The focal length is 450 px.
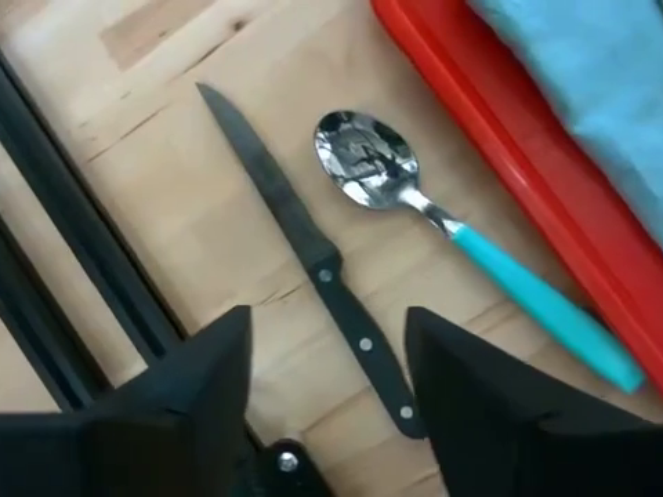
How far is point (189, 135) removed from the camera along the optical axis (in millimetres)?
232

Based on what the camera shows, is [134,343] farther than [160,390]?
Yes

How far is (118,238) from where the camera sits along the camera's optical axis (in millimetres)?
231

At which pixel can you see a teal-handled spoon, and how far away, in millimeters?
(457,234), 222 millimeters

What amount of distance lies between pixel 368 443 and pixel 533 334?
0.333 ft

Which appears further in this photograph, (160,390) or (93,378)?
(93,378)

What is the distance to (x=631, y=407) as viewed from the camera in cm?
23.0

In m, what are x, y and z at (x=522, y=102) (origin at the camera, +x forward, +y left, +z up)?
(0.225, -0.092, 0.071)

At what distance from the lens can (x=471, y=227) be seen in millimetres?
229

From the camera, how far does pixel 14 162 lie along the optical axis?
0.725 ft

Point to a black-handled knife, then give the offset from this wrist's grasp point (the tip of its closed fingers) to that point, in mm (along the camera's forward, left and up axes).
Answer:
(311,262), offset (118, 11, 13)

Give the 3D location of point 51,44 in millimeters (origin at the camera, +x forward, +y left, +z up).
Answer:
(231, 153, 112)

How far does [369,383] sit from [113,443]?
209 mm

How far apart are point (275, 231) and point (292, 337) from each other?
0.186 feet

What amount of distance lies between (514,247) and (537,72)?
8.3cm

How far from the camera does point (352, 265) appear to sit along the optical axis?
0.233 m

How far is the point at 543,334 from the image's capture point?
9.13 inches

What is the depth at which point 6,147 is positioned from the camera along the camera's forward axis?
0.221 metres
